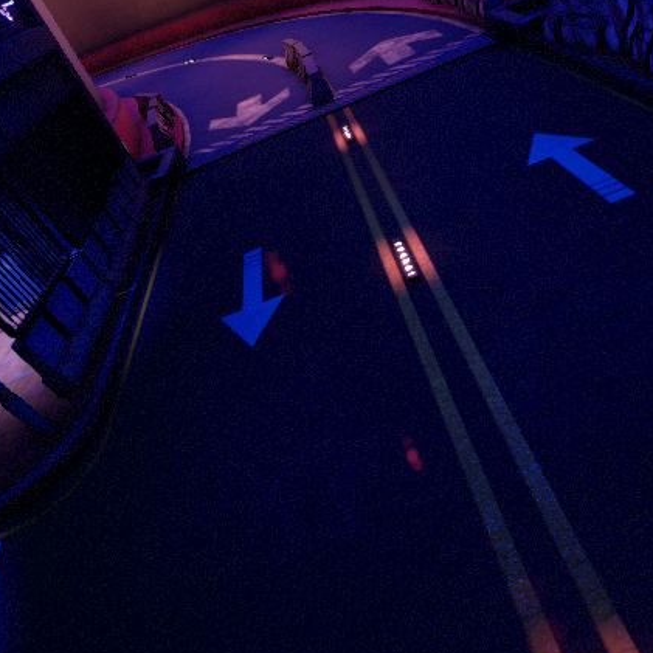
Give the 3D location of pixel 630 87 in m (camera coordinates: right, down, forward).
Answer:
(5.49, -4.24, 9.10)

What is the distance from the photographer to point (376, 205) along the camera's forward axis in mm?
9310

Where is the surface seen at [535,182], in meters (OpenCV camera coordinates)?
(3.33, -2.24, 7.95)

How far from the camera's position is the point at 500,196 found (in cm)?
802

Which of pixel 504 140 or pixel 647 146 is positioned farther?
pixel 504 140

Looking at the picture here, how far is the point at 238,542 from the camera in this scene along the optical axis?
4874 millimetres

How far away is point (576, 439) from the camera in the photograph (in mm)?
4365

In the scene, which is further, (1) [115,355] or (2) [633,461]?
(1) [115,355]

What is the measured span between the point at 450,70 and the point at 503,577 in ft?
43.2

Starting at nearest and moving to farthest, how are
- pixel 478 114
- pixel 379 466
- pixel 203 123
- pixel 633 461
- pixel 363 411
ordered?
pixel 633 461
pixel 379 466
pixel 363 411
pixel 478 114
pixel 203 123

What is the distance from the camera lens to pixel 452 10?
1772cm

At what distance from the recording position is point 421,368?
5.78 metres

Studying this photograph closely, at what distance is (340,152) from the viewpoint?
1193cm

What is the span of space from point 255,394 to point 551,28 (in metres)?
10.9

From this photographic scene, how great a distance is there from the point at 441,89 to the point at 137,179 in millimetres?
7976

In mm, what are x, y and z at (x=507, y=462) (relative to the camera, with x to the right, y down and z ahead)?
(1703, 1286, 4440)

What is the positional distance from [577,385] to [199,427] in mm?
4527

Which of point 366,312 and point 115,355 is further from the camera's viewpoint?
point 115,355

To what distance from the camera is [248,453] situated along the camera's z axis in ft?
18.9

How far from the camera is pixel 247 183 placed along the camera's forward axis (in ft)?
41.3

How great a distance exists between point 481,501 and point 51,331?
6853 mm

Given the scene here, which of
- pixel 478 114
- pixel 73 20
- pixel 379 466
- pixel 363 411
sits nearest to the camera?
pixel 379 466

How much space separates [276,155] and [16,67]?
556 cm
